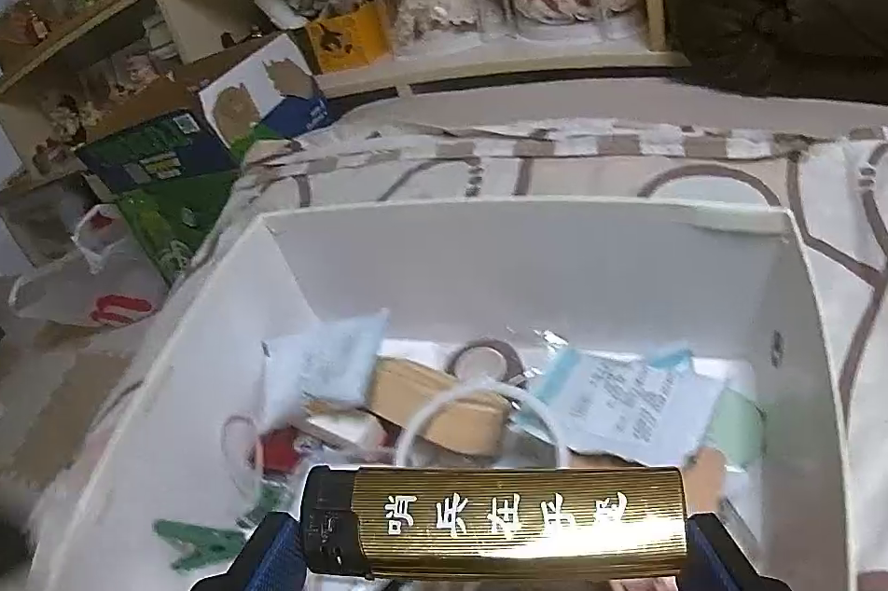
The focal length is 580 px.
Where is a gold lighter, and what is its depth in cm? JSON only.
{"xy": [366, 520], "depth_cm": 10.9}
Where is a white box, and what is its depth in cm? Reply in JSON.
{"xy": [625, 277], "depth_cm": 30.5}
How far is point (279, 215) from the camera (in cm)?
32.2
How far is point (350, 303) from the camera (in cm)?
37.3
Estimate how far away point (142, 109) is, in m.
0.583
